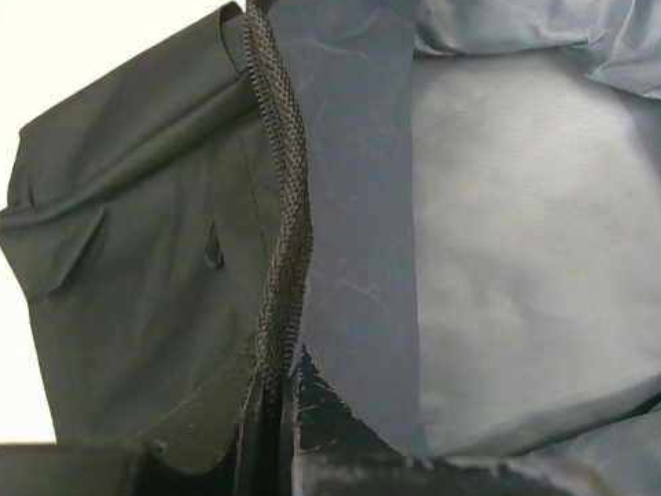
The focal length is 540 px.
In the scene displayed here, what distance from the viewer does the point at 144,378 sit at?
323 millimetres

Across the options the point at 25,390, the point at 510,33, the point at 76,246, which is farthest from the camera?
the point at 25,390

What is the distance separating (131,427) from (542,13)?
1.053 feet

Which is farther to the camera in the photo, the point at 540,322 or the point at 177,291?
the point at 177,291

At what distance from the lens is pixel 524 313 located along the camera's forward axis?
0.890 ft

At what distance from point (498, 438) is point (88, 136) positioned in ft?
0.977

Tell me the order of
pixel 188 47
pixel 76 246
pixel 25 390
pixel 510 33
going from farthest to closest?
pixel 25 390 → pixel 76 246 → pixel 188 47 → pixel 510 33

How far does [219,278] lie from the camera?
295 millimetres

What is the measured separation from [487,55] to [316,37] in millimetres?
137

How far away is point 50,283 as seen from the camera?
350 millimetres

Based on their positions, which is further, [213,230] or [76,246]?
[76,246]

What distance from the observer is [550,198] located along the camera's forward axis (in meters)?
0.265

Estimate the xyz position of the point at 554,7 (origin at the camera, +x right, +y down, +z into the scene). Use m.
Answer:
(0.100, -0.107, 0.241)

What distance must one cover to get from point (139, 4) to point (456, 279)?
0.256 metres

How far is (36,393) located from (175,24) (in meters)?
0.280

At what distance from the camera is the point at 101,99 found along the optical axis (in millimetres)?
327

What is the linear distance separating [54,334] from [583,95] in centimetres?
34.9

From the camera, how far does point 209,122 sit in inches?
11.86

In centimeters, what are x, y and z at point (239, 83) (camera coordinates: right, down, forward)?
(-4.9, -8.9, 28.7)

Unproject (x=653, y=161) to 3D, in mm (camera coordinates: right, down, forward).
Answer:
(151, -41, 255)

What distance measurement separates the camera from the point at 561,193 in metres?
0.264

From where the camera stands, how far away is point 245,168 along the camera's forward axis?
0.291m
